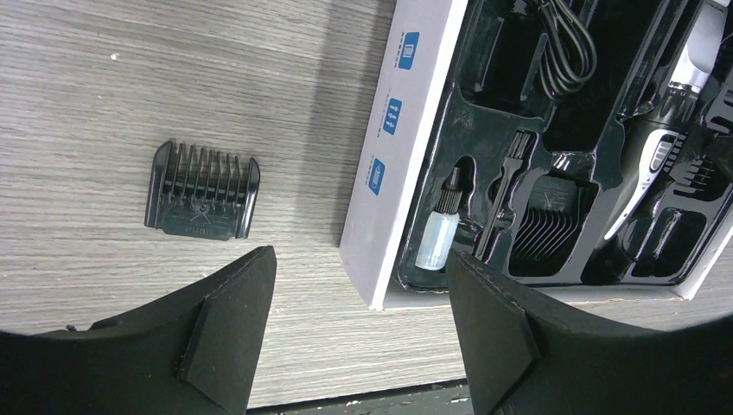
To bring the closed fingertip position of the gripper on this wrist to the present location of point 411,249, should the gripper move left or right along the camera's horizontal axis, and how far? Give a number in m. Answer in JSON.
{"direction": "right", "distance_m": 0.025}

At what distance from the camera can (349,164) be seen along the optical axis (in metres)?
0.212

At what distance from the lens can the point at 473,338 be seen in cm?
11.2

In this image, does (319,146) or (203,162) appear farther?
(319,146)

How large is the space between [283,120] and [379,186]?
0.199 ft

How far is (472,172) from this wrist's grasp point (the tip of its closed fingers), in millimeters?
70

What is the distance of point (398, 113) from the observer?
0.548ft

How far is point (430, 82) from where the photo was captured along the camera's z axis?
0.144 meters

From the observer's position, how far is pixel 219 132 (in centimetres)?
18.2

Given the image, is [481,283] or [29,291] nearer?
[481,283]

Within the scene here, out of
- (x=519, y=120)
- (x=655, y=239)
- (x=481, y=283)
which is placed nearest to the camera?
(x=481, y=283)

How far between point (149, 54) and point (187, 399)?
0.146 meters

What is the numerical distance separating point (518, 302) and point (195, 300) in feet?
0.248

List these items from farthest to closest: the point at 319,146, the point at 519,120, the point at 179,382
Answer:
the point at 319,146, the point at 519,120, the point at 179,382

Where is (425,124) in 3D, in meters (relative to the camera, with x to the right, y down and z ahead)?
(0.024, -0.033, 0.149)

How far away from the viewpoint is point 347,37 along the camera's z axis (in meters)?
0.185

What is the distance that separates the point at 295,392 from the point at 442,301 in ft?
0.467

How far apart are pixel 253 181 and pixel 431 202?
90 mm

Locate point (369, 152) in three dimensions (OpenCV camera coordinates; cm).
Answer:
(0.2, -2.9, 19.7)

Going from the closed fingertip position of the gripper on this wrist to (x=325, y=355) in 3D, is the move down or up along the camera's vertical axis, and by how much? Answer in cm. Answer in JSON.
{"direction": "down", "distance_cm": 8.6}

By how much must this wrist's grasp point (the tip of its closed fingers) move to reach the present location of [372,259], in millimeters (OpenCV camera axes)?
(6, 6, 30)

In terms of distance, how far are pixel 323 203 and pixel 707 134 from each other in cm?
24.2

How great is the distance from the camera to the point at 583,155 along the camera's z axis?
20.4cm

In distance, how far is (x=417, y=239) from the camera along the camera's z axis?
18.0 centimetres

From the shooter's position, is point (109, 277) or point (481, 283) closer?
point (481, 283)

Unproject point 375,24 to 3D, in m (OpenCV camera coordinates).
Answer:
(0.005, -0.092, 0.187)

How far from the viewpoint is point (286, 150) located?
196 mm
